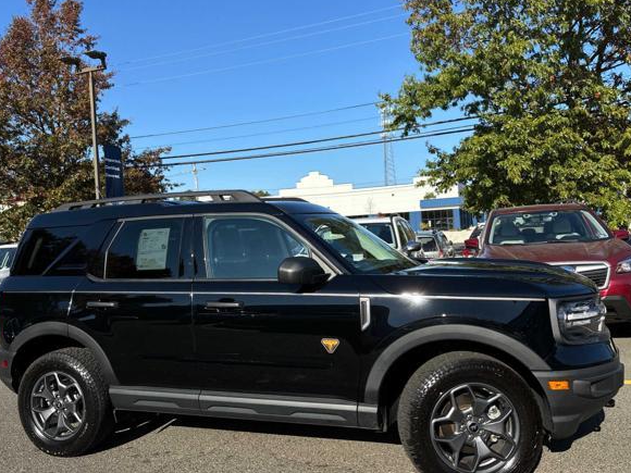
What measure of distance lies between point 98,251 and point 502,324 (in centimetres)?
289

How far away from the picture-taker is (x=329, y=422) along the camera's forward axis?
3.34 meters

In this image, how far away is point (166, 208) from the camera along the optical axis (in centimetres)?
397

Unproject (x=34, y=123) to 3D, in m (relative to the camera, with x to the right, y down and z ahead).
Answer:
(-9.42, -3.79, 17.81)

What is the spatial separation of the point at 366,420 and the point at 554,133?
36.5 ft

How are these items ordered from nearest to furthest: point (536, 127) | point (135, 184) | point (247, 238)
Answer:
point (247, 238) → point (536, 127) → point (135, 184)

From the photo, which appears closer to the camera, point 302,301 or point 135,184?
point 302,301

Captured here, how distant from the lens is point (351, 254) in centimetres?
370

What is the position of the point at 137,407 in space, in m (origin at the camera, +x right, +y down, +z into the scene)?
(-1.25, 1.20, 3.78)

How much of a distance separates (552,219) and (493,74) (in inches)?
244

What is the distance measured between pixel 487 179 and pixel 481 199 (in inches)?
36.9

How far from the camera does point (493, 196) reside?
1404cm

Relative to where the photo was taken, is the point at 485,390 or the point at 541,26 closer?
the point at 485,390

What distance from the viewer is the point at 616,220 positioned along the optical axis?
1266 centimetres

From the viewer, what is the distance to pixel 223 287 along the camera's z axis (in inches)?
142

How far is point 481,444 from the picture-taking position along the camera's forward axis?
3166mm

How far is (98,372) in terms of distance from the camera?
3873 mm

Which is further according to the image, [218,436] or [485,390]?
[218,436]

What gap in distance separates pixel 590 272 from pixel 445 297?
415 centimetres

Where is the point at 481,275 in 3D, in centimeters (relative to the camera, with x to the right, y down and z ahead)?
(101, 24, 331)

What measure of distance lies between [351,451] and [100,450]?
1.87m

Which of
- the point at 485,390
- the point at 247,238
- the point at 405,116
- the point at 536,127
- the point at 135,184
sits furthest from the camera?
the point at 135,184

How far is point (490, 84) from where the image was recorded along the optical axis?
13261mm
